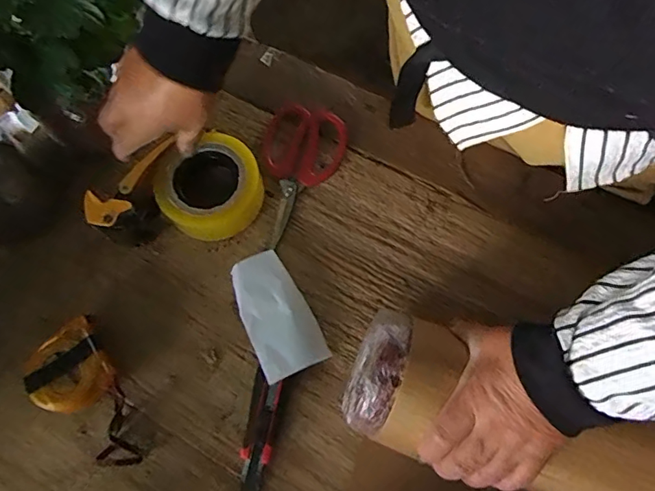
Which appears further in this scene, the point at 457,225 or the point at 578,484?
the point at 457,225

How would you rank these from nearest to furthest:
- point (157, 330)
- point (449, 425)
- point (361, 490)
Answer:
point (449, 425)
point (361, 490)
point (157, 330)

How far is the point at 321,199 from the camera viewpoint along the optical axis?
0.56 meters

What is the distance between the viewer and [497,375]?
360 millimetres

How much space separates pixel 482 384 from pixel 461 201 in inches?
9.99

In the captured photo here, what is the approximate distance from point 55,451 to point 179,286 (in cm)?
19.5

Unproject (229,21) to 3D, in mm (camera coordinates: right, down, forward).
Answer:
(-75, -172, 365)

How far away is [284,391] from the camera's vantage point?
0.47 meters

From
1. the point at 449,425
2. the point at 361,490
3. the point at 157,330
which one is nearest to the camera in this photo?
the point at 449,425

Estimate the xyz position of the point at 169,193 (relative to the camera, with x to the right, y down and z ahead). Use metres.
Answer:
(-0.171, -0.057, 0.517)

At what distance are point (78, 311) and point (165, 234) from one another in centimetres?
12.1

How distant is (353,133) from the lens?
0.60 m

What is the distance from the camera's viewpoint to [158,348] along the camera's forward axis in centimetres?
50.3

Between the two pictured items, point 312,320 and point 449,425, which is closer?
point 449,425

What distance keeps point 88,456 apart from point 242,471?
5.93 inches

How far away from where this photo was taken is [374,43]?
1477 millimetres

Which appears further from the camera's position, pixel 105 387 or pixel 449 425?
pixel 105 387

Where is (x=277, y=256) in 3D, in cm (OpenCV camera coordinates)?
(-5.5, 1.2, 52.6)

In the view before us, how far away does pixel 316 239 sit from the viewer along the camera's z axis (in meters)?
0.54

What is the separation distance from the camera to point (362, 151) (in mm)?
588

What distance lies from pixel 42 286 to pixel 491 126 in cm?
48.9

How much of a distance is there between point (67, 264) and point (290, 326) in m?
0.26

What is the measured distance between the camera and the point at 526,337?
357 mm
